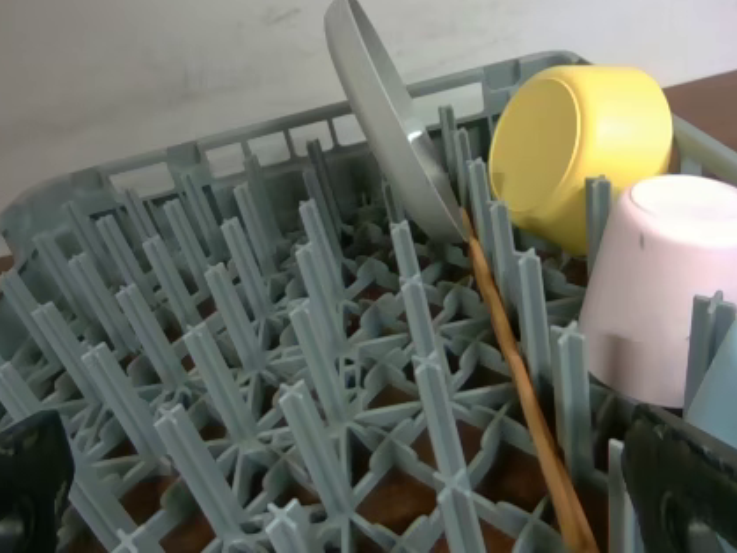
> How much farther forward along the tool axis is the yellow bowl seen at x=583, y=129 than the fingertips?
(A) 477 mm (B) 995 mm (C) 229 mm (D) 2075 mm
C
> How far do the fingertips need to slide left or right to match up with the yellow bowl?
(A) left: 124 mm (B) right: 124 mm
B
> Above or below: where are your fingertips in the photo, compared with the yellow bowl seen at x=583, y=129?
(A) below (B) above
A
